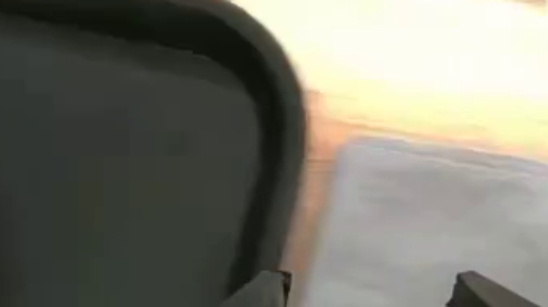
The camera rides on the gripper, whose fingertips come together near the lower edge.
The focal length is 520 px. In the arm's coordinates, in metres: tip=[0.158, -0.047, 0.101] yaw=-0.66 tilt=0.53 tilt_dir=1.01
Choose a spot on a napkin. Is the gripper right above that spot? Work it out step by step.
Napkin: at (462, 229)
Where the gripper would land: (371, 299)
Offset right in the picture ≈ 0.041 m
Offset up in the picture ≈ 0.030 m
Picture right, in the arm's axes = (cos(yaw), sin(yaw)) = (cos(-0.66), sin(-0.66)) = (0.790, -0.613)
Picture up, in the arm's axes = (-sin(yaw), cos(yaw)) = (0.613, 0.790)
Move = offset right · picture right + offset up · picture up = 0.041 · (0.790, -0.613) + 0.030 · (0.613, 0.790) = (0.051, -0.001) m
Target = tip + move = (0.158, -0.047) + (0.051, -0.001) = (0.209, -0.048) m
Length of the move = √(0.051² + (-0.001)²) = 0.051 m
Lined up (within 0.02 m)? 0.051 ≥ 0.02, so no
